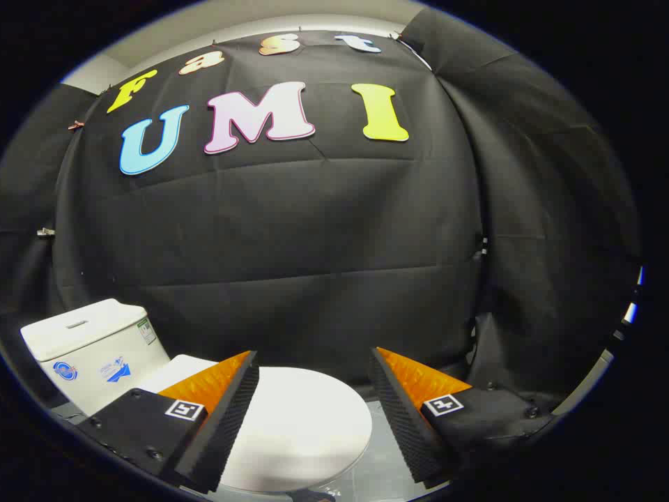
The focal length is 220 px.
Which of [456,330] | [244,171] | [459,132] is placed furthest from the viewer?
[456,330]

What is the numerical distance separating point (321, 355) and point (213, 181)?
75.1 cm

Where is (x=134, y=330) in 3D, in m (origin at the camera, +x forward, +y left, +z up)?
(0.314, 0.439, -0.204)

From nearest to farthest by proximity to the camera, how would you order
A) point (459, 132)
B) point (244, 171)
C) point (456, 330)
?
point (244, 171)
point (459, 132)
point (456, 330)

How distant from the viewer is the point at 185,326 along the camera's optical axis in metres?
0.62

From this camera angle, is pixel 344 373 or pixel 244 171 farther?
pixel 344 373

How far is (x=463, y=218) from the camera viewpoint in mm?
718

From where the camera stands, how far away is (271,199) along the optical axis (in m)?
0.61

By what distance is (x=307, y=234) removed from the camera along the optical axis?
0.65m

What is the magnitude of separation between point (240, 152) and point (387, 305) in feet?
2.40

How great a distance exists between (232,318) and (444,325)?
0.80 metres

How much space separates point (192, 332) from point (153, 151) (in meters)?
0.76

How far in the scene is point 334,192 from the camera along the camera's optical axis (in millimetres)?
639

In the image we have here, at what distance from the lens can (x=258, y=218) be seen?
61.7cm

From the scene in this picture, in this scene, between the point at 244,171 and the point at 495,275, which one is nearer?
the point at 244,171

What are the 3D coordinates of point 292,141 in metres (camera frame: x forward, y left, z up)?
(0.595, 0.120, 0.383)

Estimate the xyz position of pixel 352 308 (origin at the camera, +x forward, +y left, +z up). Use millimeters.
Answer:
(700, -59, -211)

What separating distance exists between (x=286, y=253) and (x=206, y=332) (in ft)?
1.44

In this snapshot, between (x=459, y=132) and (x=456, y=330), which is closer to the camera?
(x=459, y=132)

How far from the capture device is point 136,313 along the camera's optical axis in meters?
0.34

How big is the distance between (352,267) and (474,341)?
0.77 metres

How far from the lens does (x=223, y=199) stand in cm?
59.1

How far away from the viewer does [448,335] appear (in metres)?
0.79
